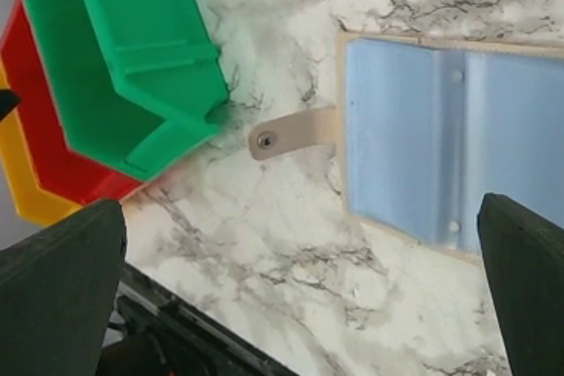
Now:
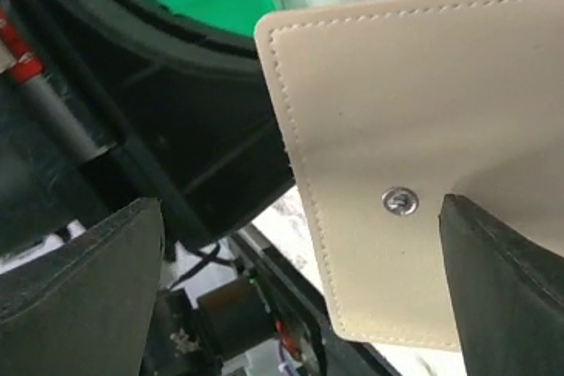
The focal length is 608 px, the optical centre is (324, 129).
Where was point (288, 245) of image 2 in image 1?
[196, 289]
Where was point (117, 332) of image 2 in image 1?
on the gripper
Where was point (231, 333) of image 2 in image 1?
out of view
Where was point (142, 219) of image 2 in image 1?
on the gripper
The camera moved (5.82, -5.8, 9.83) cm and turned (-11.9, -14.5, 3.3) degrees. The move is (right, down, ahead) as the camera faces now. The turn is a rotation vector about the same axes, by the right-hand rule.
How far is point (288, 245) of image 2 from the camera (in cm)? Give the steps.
Same point in image 1: (196, 289)
Lens distortion: small
Without the rotation = (196, 289) rotated by (11.9, 14.5, -3.3) degrees = (359, 159)
Shift in y = 159 - 245 = -86 px
Pixels from centre = 159 - 129 = 30 px
Depth = (focal length · move down - pixels from centre · move ahead) / shift = (608 · (-5.8) - 30 · 9.83) / (-86) = (-3526.4 - 294.9) / (-86) = -3821.3 / (-86) = 44.4 cm
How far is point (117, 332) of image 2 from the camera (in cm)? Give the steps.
Same point in image 1: it moves with the camera, so can't triangulate
Depth by eye ≈ 11.4 cm
